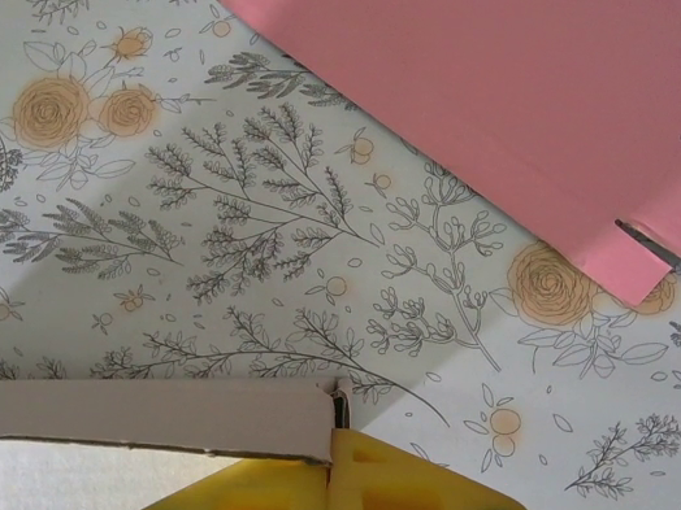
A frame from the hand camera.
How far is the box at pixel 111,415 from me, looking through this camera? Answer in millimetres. Approximately 88 millimetres.
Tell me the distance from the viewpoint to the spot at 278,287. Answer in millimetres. 234 millimetres, roughly.
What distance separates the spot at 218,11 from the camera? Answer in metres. It's 0.267 metres away.
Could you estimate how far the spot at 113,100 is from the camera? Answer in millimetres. About 256 millimetres from the camera.
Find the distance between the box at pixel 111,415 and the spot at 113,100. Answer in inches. The distance is about 8.4 inches.
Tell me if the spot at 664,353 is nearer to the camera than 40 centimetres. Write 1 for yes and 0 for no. 1
